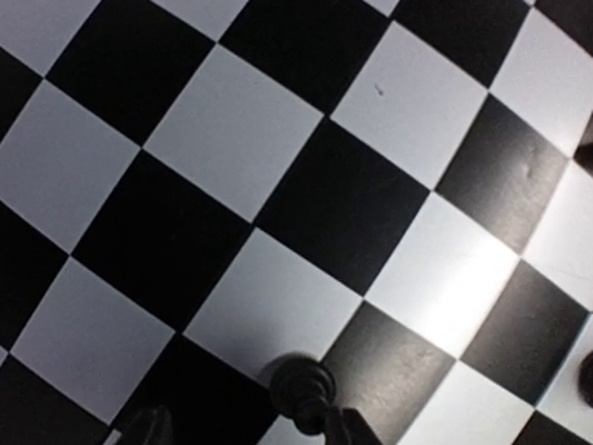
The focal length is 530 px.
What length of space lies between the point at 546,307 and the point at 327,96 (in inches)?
3.26

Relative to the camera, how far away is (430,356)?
0.426ft

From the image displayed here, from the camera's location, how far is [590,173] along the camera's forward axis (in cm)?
13.5

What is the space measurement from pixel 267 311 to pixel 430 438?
57 mm

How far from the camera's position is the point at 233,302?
0.124 metres

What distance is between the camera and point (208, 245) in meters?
0.122

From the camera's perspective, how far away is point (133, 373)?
12.1cm

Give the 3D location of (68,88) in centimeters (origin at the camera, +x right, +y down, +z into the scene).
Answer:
(-5.6, -3.2, 11.7)

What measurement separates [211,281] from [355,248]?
1.38 inches

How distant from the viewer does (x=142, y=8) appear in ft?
0.390

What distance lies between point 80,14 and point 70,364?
3.47 inches

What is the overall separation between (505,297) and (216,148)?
84mm

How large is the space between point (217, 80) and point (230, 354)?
0.066 m

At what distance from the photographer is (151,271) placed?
0.121 meters

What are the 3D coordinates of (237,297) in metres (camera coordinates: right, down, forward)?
(-0.014, 0.018, 0.124)

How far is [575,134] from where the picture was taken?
0.440ft

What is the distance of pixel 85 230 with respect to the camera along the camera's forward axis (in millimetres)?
119

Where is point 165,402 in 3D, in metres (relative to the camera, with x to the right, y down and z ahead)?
(-0.031, 0.045, 0.122)
